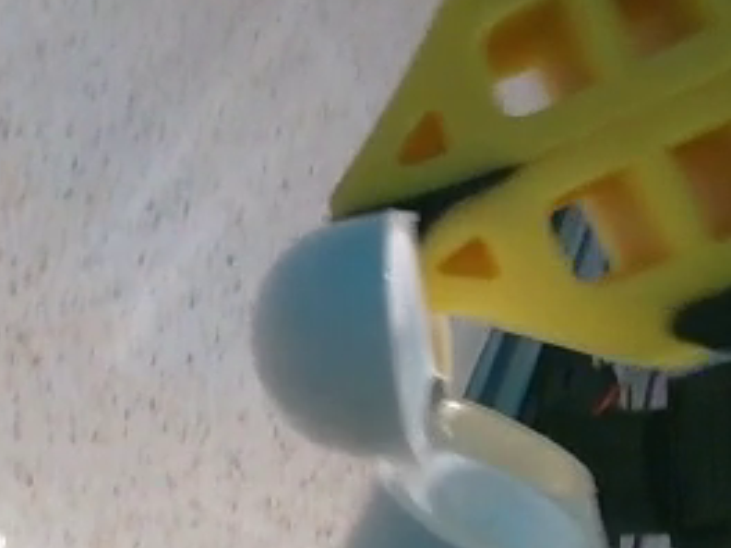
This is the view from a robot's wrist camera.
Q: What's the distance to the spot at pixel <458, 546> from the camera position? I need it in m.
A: Around 0.089m
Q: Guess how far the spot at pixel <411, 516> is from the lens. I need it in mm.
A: Around 90mm
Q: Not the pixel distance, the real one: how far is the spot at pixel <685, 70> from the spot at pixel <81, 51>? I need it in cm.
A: Around 29.6cm
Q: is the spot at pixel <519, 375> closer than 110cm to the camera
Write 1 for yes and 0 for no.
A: 1
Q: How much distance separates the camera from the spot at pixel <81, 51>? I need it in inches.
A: Around 14.5in
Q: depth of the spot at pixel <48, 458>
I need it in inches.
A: Around 12.9in
